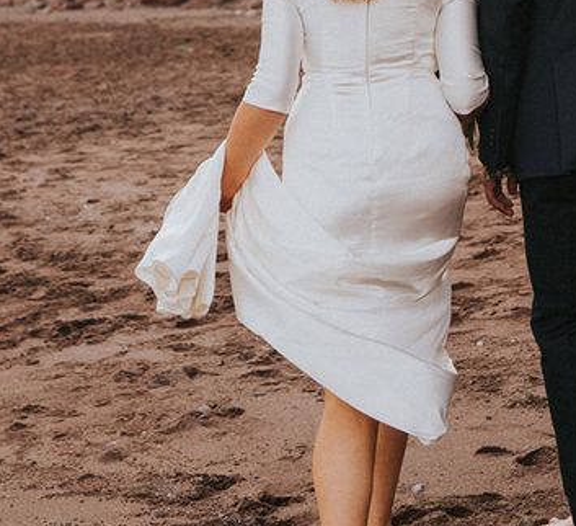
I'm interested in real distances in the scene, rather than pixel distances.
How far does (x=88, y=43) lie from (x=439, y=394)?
16770 mm

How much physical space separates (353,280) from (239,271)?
1.03ft

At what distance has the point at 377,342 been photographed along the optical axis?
3.46 m

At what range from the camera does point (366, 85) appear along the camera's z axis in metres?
3.46

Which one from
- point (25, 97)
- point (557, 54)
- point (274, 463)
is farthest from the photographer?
point (25, 97)

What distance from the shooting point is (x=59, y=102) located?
1363 cm

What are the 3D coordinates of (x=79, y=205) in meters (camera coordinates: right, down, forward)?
(-1.23, -0.34, 8.98)

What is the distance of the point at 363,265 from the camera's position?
345 cm

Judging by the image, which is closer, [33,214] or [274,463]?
[274,463]

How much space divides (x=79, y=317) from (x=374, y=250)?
10.8ft

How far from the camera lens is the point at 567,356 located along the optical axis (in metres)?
3.59

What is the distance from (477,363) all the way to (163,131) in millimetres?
6194

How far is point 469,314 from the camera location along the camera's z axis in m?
6.12

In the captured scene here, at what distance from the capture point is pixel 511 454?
453 cm

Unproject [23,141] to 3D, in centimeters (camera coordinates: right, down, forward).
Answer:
(-199, -92, 1148)

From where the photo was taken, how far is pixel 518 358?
5.45 meters

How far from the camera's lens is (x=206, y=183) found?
11.8 feet

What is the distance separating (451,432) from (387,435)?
1.13 m

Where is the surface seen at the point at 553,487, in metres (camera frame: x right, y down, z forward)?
(0.75, 0.63, 4.22)

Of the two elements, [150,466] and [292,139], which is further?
[150,466]

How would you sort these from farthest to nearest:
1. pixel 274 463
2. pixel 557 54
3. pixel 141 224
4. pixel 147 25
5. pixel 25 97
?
pixel 147 25 → pixel 25 97 → pixel 141 224 → pixel 274 463 → pixel 557 54

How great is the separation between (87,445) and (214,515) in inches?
32.7
